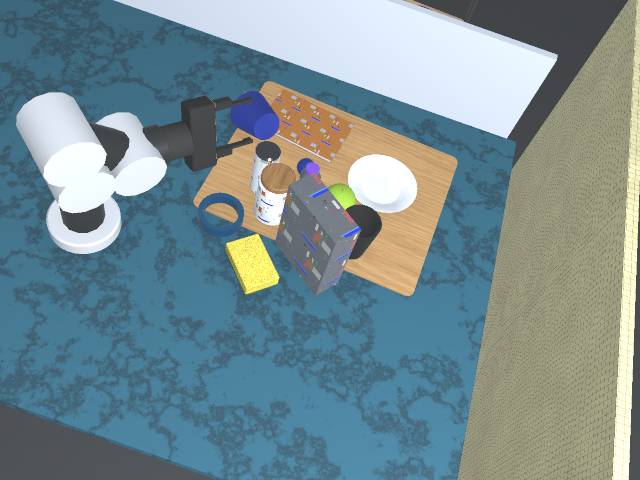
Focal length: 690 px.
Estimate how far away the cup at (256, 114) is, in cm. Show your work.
True size ~ 9.3 cm
Endpoints: (239, 105), (278, 126)
Size in the image = sqrt((278 - 239)**2 + (126 - 105)**2) = 44 px
Depth = focal length * true size / size in the image = 690 * 9.3 / 44 = 145.8 cm
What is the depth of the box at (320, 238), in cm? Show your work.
True size ~ 18.8 cm
Endpoints: (287, 194), (343, 269)
Size in the image = sqrt((343 - 287)**2 + (269 - 194)**2) = 94 px
Depth = focal length * true size / size in the image = 690 * 18.8 / 94 = 138.0 cm
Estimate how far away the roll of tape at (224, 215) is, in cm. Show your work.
True size ~ 9.4 cm
Endpoints: (198, 215), (243, 215)
Size in the image = 243 - 198 = 45 px
Depth = focal length * true size / size in the image = 690 * 9.4 / 45 = 144.1 cm
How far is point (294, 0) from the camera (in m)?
1.77
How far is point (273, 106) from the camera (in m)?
1.66
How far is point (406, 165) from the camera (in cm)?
165.6
